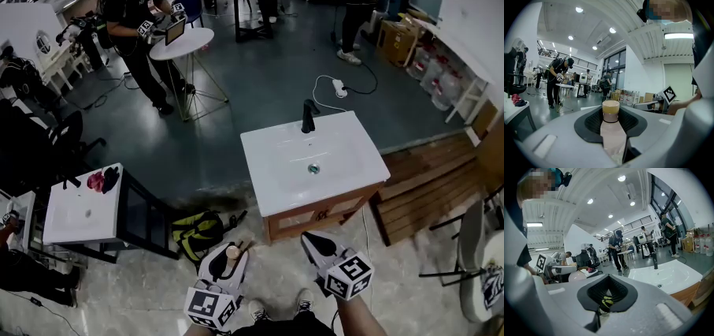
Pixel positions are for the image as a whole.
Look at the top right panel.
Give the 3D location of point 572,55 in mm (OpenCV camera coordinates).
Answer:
(-4305, -3239, 4482)

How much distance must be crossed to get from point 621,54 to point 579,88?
4436 mm

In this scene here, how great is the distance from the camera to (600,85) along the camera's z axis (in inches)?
186.46

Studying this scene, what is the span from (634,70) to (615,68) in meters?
1.876

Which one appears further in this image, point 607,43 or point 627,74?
point 607,43

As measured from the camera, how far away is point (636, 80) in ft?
8.729

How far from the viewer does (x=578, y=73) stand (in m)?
5.256

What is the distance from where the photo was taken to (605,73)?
5.301 metres

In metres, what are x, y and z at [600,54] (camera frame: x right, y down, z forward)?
(-1.007, -3.295, 5.264)

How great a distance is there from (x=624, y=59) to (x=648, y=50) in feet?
8.031

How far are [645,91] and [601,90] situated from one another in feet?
12.284

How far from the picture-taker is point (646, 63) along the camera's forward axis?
89.38 inches

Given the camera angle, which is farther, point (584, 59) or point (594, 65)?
point (594, 65)

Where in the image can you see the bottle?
[610,131]

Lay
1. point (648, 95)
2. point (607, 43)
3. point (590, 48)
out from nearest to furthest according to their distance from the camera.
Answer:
point (648, 95) → point (607, 43) → point (590, 48)

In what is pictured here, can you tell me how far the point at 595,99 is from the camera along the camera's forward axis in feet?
8.088

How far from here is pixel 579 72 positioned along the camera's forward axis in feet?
17.211

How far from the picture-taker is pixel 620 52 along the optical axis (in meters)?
4.217
